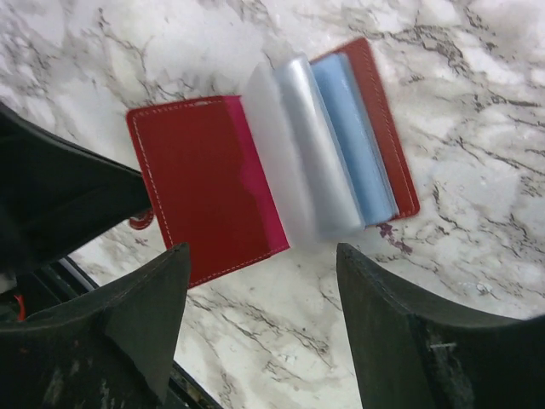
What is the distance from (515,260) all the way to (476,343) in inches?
6.46

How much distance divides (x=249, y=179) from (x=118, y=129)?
139 millimetres

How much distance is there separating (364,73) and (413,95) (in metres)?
0.029

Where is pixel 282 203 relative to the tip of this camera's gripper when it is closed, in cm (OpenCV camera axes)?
(1.0, -2.2, 4.8)

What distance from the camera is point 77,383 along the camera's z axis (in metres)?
0.066

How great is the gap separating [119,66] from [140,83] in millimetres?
24

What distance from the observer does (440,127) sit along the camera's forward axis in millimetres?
178

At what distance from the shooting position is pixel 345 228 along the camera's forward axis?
0.170 metres

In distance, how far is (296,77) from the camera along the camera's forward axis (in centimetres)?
16.6

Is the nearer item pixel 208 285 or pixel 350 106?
pixel 350 106

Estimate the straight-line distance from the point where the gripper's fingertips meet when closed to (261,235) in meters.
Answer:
0.055

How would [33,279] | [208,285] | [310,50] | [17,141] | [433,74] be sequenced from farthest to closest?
[33,279]
[208,285]
[310,50]
[433,74]
[17,141]

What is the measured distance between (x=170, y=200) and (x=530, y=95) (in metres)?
0.191

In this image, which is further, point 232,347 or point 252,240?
point 232,347

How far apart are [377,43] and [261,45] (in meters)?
0.072

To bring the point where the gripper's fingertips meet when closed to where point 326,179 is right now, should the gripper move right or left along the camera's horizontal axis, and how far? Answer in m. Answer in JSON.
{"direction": "right", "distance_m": 0.032}

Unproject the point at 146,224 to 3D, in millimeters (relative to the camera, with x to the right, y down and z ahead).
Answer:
(-85, 12, 222)

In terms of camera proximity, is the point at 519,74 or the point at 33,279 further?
the point at 33,279

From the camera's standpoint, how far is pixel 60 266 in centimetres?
33.9

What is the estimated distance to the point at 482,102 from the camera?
169 millimetres

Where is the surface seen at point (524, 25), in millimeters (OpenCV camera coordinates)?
(118, -86, 157)

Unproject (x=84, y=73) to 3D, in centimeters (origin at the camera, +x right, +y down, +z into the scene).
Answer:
(-15.8, -11.1, 27.4)

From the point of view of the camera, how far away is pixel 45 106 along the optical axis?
0.301m

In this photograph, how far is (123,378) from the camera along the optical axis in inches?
3.29

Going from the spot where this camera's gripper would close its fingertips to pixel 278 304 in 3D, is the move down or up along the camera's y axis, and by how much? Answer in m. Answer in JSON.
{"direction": "down", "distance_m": 0.051}

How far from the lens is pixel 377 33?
7.17 inches

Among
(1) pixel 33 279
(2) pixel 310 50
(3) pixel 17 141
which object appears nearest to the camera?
(3) pixel 17 141
